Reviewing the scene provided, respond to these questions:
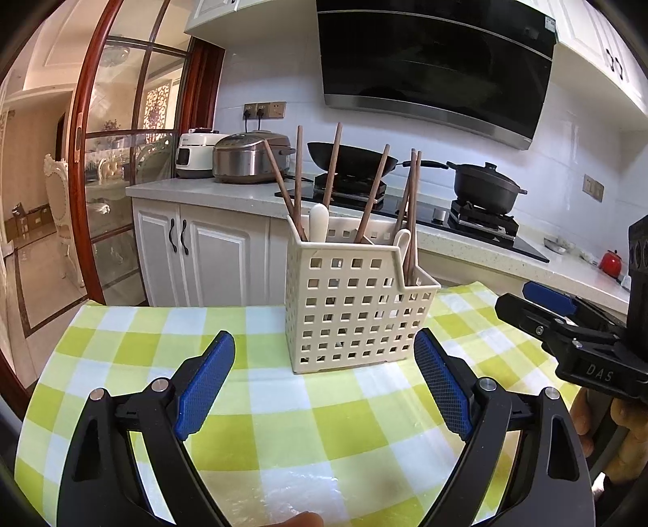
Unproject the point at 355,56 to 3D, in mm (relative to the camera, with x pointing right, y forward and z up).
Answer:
(112, 689, 797)

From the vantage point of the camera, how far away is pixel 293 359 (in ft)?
0.787

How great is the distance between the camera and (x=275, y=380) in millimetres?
232

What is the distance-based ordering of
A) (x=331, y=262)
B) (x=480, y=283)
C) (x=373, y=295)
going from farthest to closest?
(x=480, y=283) → (x=373, y=295) → (x=331, y=262)

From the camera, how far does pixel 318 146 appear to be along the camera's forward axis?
0.696 metres

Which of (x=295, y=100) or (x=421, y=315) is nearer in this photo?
(x=421, y=315)

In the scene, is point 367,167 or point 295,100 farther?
point 295,100

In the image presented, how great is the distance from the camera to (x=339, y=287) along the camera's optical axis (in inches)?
8.05

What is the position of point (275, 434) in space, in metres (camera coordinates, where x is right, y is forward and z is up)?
(-0.043, 0.175, -0.142)

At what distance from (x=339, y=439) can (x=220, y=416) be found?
0.351 ft

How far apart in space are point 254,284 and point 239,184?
398mm

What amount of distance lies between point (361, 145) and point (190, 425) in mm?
1133

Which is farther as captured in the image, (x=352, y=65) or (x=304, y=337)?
(x=352, y=65)

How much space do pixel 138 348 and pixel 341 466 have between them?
0.835 feet

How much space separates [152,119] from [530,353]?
5.525 ft

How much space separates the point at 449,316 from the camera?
37.5 centimetres

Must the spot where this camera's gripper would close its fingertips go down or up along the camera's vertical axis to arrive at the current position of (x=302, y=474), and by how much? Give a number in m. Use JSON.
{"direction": "down", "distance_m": 0.125}

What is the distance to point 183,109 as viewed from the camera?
40.47 inches

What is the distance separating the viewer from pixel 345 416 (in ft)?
0.664

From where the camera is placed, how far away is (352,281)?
20.7 cm

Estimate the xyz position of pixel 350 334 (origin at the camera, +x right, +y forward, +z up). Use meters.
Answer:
(0.023, 0.233, -0.064)

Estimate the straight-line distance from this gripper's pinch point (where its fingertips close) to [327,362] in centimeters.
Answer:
13.0

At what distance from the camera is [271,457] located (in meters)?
0.154

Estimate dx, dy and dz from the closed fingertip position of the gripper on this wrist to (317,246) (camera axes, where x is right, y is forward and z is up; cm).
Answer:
(-0.6, 5.1, 5.0)

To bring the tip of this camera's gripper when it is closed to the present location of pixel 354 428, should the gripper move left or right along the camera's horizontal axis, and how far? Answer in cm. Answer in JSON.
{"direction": "right", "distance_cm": 2.5}

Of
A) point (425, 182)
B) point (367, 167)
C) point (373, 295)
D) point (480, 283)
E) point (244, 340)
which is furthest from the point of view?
point (425, 182)

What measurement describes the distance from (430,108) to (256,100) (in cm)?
86.9
